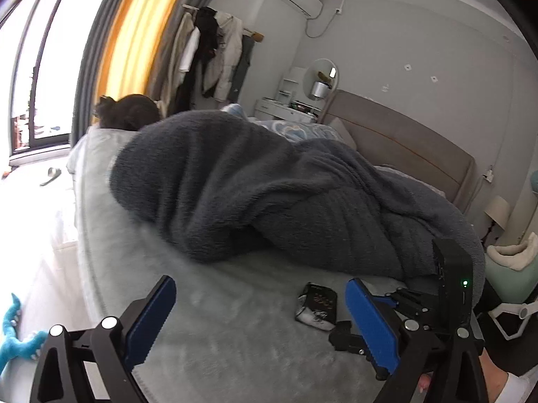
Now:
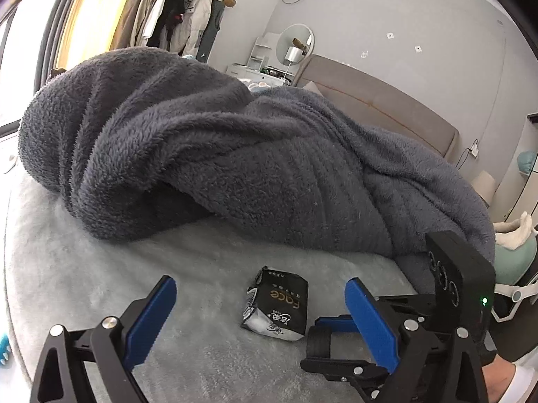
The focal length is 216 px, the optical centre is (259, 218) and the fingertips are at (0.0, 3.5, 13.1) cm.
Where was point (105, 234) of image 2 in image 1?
[202, 256]
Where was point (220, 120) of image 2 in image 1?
[287, 186]
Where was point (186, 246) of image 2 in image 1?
[252, 267]
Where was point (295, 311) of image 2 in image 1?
[330, 310]
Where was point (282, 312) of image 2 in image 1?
[322, 310]
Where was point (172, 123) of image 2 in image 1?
[261, 189]
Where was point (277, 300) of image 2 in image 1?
[318, 303]
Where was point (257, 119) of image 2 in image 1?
[307, 182]
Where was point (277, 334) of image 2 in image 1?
[318, 324]
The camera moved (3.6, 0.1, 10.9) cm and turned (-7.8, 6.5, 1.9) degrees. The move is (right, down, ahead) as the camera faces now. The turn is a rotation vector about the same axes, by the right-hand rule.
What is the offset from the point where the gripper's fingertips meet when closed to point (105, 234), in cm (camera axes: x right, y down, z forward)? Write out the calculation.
In image 1: (202, 256)
Lens distortion: too large to triangulate
Depth ~ 16.3 cm
Right of the camera ~ -14.4 cm
Down from the camera ~ 1.5 cm
From the fingertips = (right, down, depth) - fingertips = (-14.4, 1.5, 16.3) - (0.0, 3.5, 13.1) = (-14.4, -2.0, 3.2) cm
Is that point where the fingertips would close? no
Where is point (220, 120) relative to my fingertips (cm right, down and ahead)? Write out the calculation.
In image 1: (287, 186)
Lens distortion: too large to triangulate
Depth ~ 16.7 cm
Right of the camera ~ -3.3 cm
Down from the camera ~ -8.3 cm
From the fingertips = (right, down, depth) - fingertips = (-3.3, -8.3, 16.7) - (0.0, 3.5, 13.1) = (-3.3, -11.8, 3.6) cm
Is that point where the fingertips would close? no
